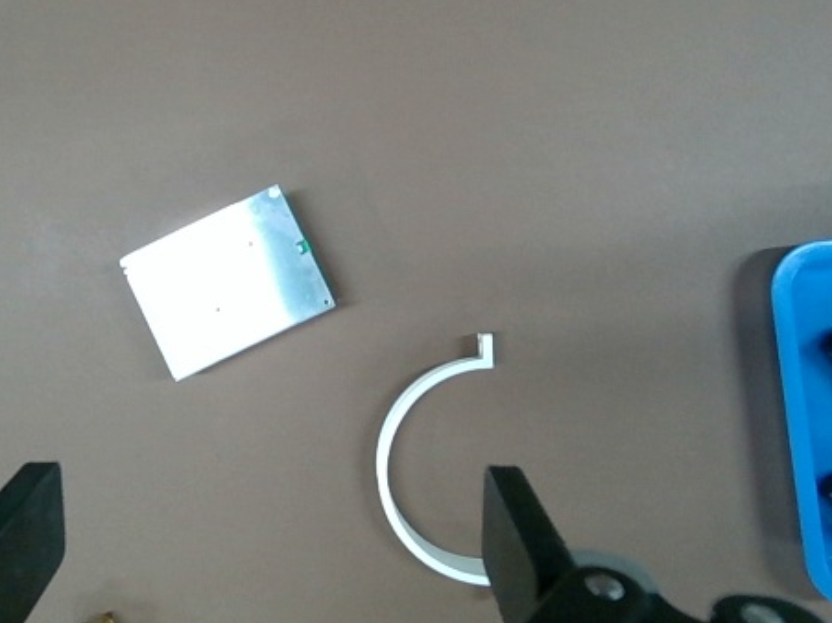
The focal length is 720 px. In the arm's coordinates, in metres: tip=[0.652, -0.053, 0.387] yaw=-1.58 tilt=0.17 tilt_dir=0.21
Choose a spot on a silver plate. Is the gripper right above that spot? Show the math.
Silver plate: pixel (235, 277)
Spot straight below the gripper: (325, 351)
Error right in the picture ≈ -0.064 m
Error up in the picture ≈ 0.058 m
Picture right, in the arm's axes = (cos(yaw), sin(yaw)) = (cos(-1.58), sin(-1.58)) = (-0.009, -1.000)
Picture up, in the arm's axes = (-sin(yaw), cos(yaw)) = (1.000, -0.009)
Move = error right × picture right + error up × picture up = -0.064 × (-0.009, -1.000) + 0.058 × (1.000, -0.009) = (0.059, 0.063) m
Goal = tip + move = (0.652, -0.053) + (0.059, 0.063) = (0.711, 0.010) m
Distance to move = √(0.059² + 0.063²) = 0.086 m
Lined up (within 0.02 m)? 0.086 ≥ 0.02, so no
